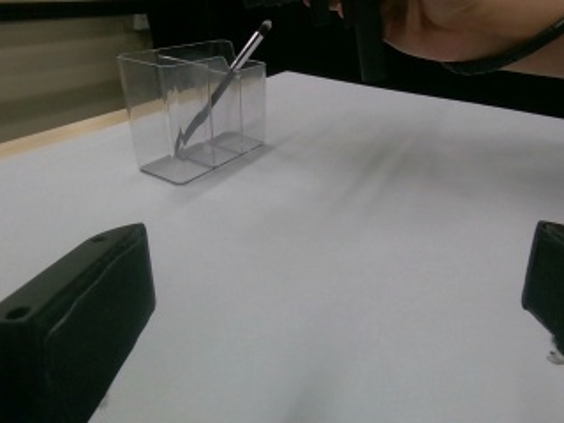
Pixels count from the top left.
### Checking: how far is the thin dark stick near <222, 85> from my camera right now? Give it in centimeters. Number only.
33.4

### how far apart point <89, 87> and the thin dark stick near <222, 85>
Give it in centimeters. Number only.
150.4

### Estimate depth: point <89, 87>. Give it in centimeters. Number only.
158.7

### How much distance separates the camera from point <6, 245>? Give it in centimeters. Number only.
25.9

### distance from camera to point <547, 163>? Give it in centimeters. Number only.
40.8

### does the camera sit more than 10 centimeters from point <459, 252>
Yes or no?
yes

